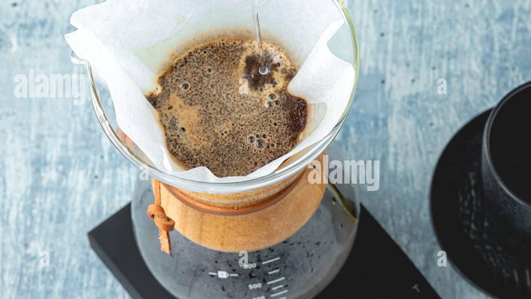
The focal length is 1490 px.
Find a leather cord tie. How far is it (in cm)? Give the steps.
Pixel: (160, 219)
Edge pixels: (153, 179), (168, 254)
Span in the image = √((168 - 153)² + (254 - 179)²) = 76 px
Real span ≈ 3.7 cm
Distance = focal length × real span / span in the image = 1490 × 3.7 / 76 = 72.5 cm
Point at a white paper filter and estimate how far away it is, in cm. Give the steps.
Pixel: (202, 16)
Edge pixels: (68, 34), (352, 67)
Span in the image = √((352 - 68)² + (67 - 34)²) = 286 px
Real span ≈ 13.0 cm
Distance = focal length × real span / span in the image = 1490 × 13.0 / 286 = 67.7 cm
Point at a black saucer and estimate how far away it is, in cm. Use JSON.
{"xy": [513, 262], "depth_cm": 81.0}
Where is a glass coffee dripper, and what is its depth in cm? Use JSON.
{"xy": [246, 216], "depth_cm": 70.1}
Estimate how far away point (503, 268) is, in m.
0.811
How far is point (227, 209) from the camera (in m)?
0.693
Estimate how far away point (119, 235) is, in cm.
82.4
